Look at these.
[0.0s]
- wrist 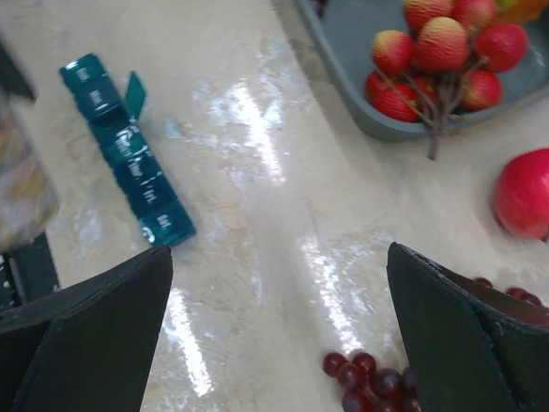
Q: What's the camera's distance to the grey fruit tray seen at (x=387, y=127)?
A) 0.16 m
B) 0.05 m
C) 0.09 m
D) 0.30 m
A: D)
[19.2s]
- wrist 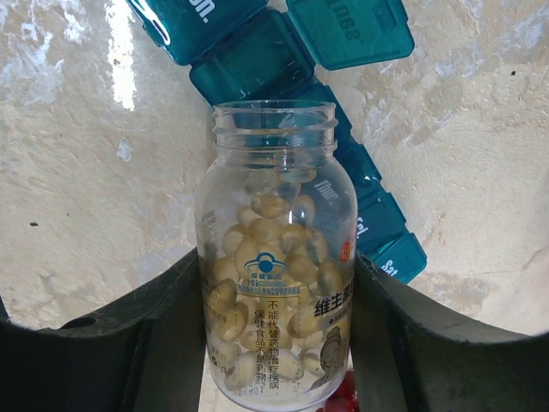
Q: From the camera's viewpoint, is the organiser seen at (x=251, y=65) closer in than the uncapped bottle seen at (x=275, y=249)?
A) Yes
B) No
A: B)
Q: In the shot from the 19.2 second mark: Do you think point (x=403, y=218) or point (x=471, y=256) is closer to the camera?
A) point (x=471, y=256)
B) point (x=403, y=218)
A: B)
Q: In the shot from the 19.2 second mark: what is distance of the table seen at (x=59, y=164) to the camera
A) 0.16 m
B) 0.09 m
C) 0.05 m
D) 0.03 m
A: A)
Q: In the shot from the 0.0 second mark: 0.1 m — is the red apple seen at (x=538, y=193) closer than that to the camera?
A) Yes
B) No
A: B)
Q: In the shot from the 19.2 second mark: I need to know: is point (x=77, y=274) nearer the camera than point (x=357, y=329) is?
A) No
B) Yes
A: A)
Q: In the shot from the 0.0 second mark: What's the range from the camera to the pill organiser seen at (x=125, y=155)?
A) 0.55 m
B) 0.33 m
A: B)
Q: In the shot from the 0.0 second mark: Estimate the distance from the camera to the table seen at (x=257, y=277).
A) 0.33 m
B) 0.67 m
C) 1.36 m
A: A)
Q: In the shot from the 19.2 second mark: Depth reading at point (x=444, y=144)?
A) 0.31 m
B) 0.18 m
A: B)
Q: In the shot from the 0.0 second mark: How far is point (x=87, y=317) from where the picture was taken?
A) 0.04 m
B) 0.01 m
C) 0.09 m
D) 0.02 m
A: C)
